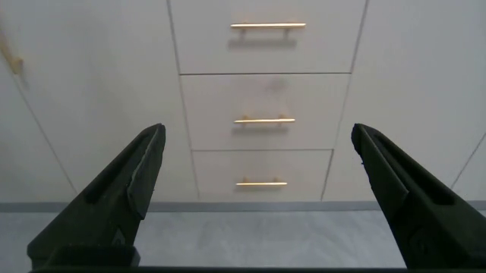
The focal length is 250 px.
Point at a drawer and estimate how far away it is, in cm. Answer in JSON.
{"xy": [218, 48], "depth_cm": 54.3}
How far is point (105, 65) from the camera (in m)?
0.566
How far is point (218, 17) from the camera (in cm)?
50.7
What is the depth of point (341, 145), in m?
0.695
